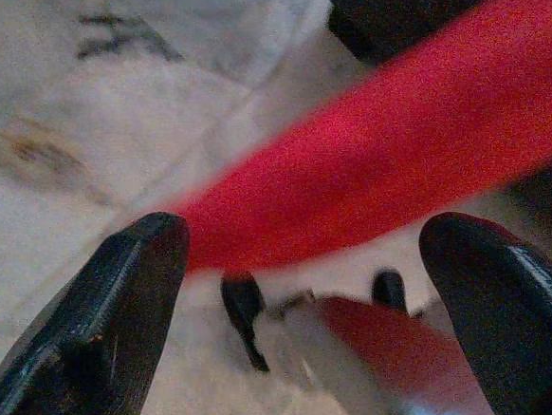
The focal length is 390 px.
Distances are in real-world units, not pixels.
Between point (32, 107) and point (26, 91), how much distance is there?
0.034 m

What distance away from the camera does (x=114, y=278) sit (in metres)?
0.065

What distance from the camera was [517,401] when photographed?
0.220 ft

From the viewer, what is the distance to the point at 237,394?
0.650m

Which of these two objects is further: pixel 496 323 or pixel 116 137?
pixel 116 137

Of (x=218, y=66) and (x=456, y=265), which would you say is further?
(x=218, y=66)

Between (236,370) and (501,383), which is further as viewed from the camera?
(236,370)

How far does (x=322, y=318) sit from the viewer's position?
317 millimetres

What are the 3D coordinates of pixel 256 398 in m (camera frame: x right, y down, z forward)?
(-0.033, 0.324, 0.656)

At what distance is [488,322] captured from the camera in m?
0.075

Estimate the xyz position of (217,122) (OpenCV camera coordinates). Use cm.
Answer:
(-11.5, -16.9, 76.6)

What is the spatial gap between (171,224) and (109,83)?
741mm

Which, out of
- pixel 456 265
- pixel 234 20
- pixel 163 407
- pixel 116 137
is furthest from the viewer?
pixel 234 20

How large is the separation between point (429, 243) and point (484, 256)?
0.024m

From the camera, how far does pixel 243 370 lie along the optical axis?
66.2cm

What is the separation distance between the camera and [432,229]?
9.7cm

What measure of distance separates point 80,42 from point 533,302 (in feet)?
2.807

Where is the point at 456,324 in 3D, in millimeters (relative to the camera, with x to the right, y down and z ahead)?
(41, 26, 86)

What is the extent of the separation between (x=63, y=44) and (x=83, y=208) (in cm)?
32.2

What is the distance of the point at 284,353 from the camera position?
433mm

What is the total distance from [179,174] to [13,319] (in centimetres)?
35.3

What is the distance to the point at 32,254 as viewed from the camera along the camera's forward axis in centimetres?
63.8

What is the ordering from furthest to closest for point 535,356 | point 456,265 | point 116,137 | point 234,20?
1. point 234,20
2. point 116,137
3. point 456,265
4. point 535,356
